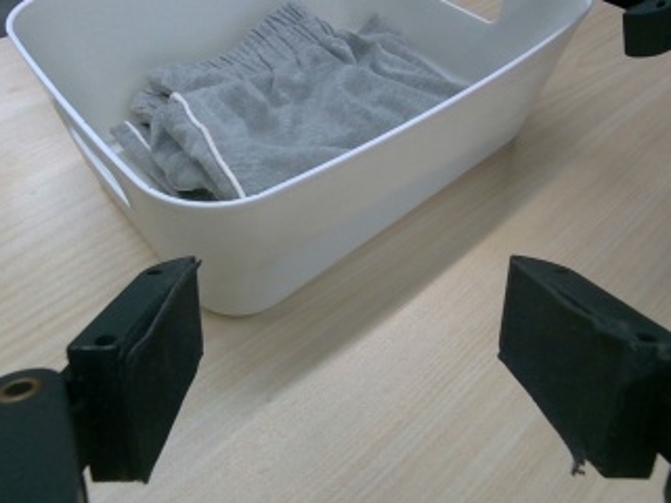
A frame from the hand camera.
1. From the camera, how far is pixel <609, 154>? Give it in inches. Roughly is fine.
13 inches.
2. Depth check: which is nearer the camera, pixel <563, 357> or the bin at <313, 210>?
Pixel <563, 357>.
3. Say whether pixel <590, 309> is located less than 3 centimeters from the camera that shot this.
Nope.
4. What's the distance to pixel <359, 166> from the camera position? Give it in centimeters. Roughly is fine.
18 centimeters.
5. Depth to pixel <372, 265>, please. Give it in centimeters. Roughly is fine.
26 centimeters.
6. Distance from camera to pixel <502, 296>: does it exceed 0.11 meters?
Yep.
